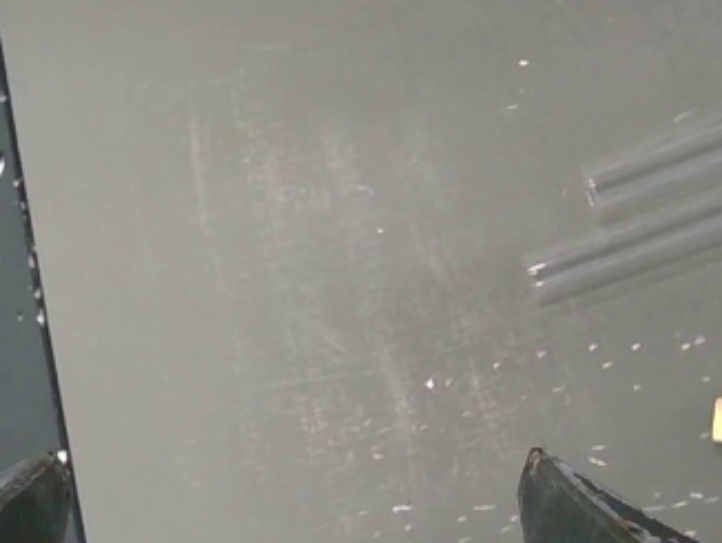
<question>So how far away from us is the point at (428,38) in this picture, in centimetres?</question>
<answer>31.1 cm.</answer>
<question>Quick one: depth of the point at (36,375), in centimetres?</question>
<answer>31.4 cm.</answer>
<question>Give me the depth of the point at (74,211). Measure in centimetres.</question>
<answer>32.8 cm.</answer>
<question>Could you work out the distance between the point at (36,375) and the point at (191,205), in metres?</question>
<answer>0.086 m.</answer>
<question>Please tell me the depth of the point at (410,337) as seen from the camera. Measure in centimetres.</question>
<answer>28.7 cm.</answer>
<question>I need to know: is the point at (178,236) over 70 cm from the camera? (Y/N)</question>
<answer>N.</answer>
